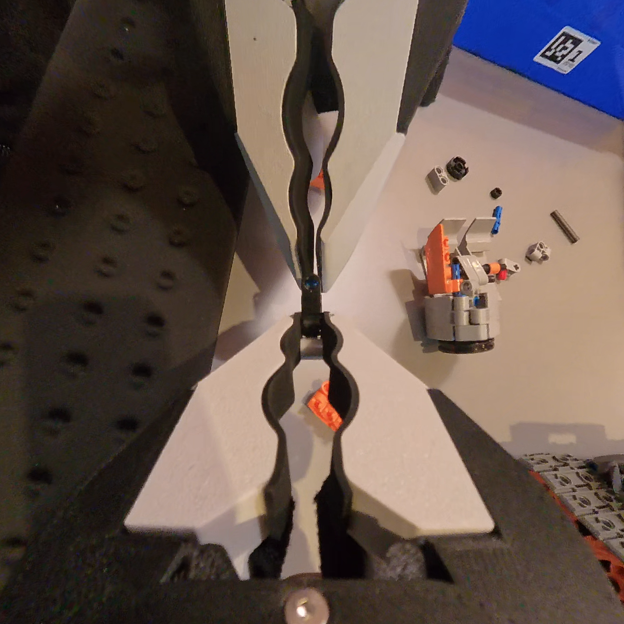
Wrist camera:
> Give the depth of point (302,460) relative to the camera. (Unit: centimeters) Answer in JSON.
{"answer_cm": 18.2}
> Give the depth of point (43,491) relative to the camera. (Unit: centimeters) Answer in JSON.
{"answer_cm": 12.6}
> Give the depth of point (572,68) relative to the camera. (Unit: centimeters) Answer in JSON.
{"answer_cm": 35.6}
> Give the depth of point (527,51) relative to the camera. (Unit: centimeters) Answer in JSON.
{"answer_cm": 34.4}
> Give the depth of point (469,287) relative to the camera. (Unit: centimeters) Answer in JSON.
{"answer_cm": 20.4}
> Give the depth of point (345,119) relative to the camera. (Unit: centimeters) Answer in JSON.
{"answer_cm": 13.3}
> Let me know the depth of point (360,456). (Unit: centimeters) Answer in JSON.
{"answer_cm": 7.4}
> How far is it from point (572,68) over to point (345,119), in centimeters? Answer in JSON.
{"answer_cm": 34.4}
